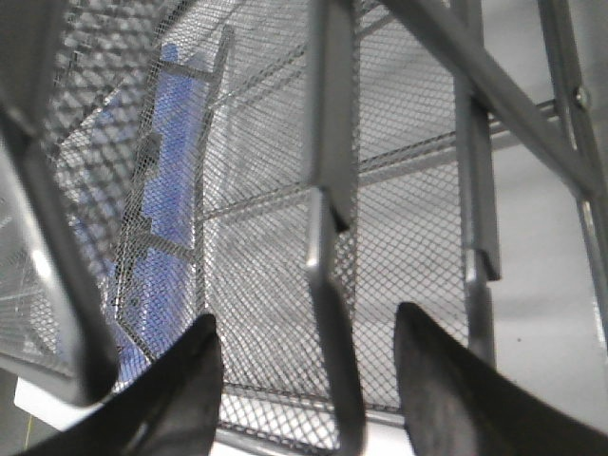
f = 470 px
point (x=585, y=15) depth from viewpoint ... 19.3 cm.
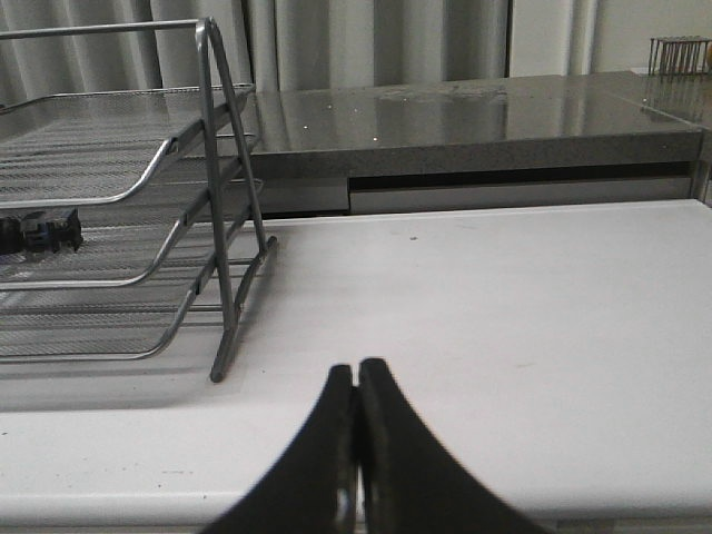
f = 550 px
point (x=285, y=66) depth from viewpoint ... 122.8 cm.
